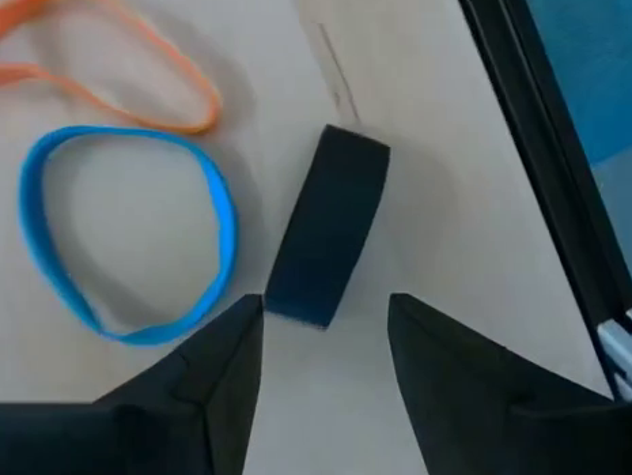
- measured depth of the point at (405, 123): 0.140 m.
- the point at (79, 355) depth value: 0.119 m.
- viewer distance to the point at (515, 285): 0.148 m.
